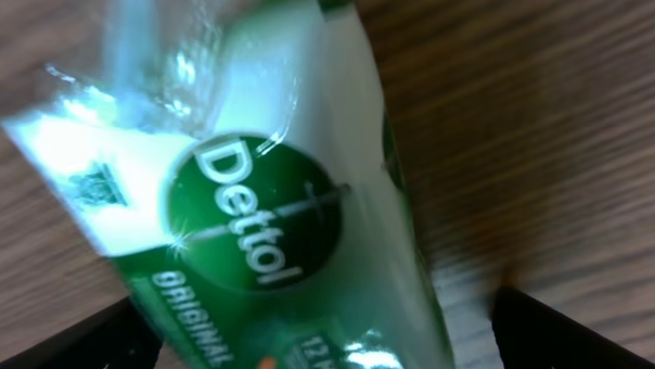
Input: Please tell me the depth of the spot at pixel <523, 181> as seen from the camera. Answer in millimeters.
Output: The spot at pixel <523, 181> sits about 83 millimeters away.
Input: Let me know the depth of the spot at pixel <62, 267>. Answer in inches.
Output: Roughly 3.8 inches from the viewpoint.
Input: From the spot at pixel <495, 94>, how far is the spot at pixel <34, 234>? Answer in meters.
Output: Just about 0.120 meters.
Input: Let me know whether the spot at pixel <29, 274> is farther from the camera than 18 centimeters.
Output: no
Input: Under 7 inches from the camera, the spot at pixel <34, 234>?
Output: yes
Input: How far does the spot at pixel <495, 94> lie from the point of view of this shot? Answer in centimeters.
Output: About 7.5 centimeters.
